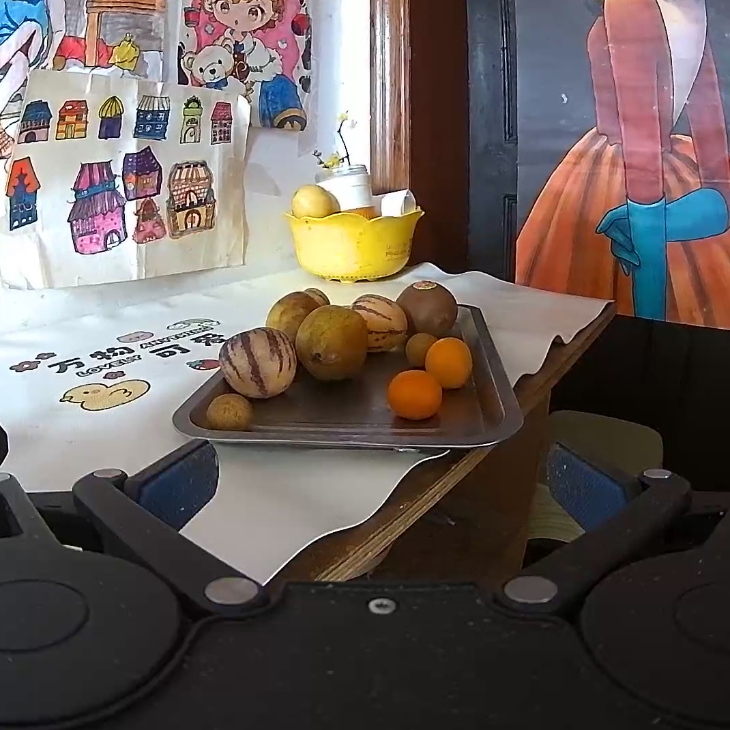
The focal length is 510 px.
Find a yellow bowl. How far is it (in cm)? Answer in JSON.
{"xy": [353, 247], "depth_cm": 69.4}
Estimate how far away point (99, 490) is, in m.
0.078
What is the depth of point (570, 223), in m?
0.906
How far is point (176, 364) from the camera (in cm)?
41.1
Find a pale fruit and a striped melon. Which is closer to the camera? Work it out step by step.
Pale fruit: at (314, 202), depth ~ 67.6 cm
Striped melon: at (258, 363), depth ~ 32.7 cm
Depths: 32.7 < 67.6
Answer: striped melon
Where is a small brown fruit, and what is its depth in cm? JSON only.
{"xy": [230, 414], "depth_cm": 28.5}
